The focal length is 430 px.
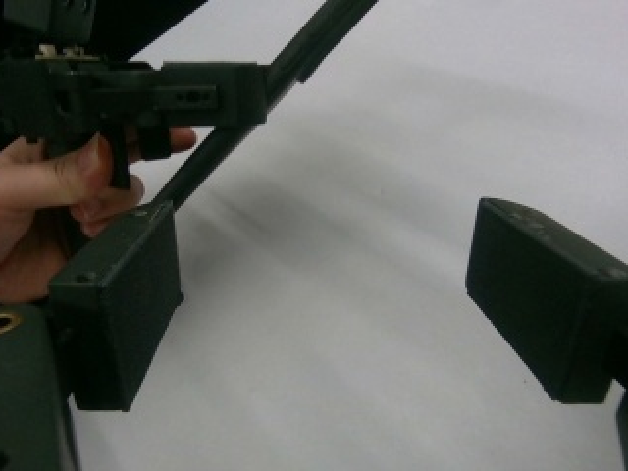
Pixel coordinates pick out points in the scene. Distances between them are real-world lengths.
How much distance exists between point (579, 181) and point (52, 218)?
296 mm

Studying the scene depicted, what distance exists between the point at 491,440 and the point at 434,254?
0.10 metres

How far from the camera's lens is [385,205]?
0.27 metres

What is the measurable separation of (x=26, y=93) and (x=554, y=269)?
0.19m

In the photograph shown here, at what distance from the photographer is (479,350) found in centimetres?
20.4

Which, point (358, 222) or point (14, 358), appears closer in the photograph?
point (14, 358)

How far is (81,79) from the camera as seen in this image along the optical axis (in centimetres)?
15.1

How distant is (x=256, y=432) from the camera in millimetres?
210

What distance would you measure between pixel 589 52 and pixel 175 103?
0.29 m

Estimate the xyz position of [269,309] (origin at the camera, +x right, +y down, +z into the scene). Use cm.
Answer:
(-2.6, 4.3, 25.0)

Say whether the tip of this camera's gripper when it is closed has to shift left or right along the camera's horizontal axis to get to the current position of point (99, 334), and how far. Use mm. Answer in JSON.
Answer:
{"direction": "left", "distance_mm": 39}

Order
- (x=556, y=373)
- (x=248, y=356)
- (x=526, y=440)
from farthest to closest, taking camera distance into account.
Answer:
(x=248, y=356) > (x=526, y=440) > (x=556, y=373)

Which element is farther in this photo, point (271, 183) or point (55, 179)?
point (271, 183)

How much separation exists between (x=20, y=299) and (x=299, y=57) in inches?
7.56

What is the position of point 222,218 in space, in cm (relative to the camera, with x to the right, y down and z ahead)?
(-6.6, -1.2, 30.6)

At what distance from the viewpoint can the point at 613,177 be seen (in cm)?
23.9

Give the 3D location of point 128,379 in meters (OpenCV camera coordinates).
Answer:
(-0.033, 0.026, 0.074)

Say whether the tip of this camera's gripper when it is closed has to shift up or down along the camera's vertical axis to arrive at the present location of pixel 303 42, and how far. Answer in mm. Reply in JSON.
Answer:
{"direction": "up", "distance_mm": 85}

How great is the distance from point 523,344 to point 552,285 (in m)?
0.02

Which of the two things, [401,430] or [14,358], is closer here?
[14,358]

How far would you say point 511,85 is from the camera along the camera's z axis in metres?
0.30

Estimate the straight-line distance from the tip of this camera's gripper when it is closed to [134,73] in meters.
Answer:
0.11

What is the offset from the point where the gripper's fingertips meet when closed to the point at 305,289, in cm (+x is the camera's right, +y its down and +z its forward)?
(-0.9, 2.5, 13.9)

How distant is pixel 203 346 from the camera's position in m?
0.25

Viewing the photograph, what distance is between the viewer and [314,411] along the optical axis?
0.21 meters

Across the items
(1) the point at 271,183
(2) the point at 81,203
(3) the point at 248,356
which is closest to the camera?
(2) the point at 81,203

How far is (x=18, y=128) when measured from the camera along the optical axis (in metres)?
0.17
